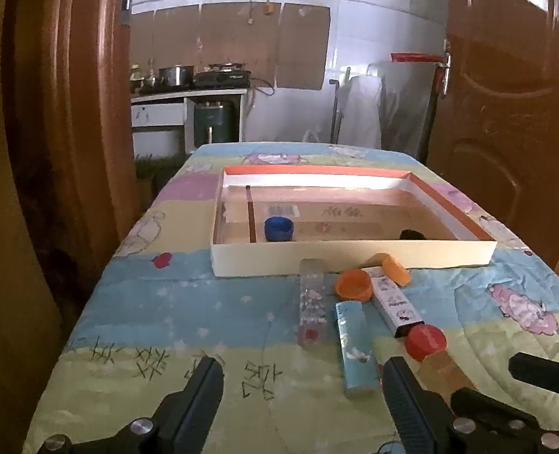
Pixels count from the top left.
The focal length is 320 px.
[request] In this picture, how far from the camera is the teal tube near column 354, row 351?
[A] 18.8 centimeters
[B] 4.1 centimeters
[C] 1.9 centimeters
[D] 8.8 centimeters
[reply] A
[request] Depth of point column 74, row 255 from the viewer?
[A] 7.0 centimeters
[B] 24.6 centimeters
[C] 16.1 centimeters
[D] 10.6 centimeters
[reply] B
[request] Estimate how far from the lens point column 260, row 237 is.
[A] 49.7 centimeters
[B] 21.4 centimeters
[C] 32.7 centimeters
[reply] C
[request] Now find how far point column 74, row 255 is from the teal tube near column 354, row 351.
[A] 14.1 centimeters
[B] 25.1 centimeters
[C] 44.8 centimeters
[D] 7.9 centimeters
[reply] B
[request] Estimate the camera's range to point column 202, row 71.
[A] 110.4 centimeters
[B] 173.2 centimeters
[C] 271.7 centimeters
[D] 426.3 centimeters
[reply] B
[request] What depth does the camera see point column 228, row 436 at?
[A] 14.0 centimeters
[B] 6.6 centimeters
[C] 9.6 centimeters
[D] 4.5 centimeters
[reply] A
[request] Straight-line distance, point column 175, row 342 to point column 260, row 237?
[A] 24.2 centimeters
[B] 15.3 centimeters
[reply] B
